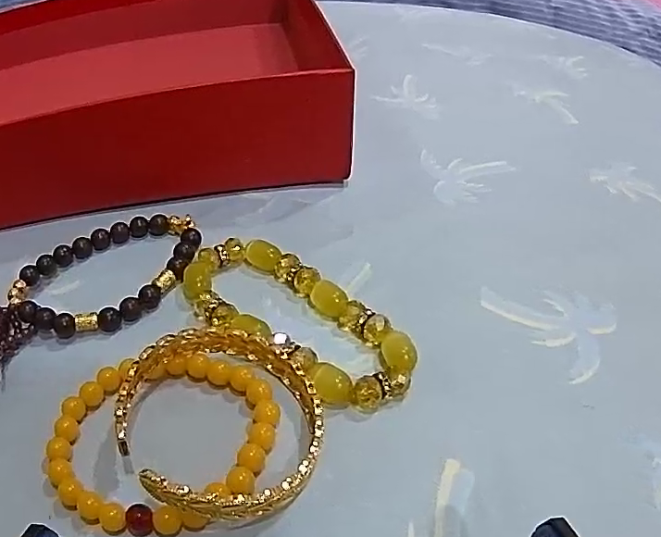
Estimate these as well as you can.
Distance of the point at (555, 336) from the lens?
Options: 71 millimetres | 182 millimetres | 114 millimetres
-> 182 millimetres
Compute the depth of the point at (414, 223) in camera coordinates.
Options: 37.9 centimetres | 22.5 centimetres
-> 22.5 centimetres
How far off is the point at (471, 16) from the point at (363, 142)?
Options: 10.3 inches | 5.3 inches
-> 10.3 inches
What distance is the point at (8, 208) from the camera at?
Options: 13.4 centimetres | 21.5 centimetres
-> 21.5 centimetres
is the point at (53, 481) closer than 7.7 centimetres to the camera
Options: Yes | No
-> No
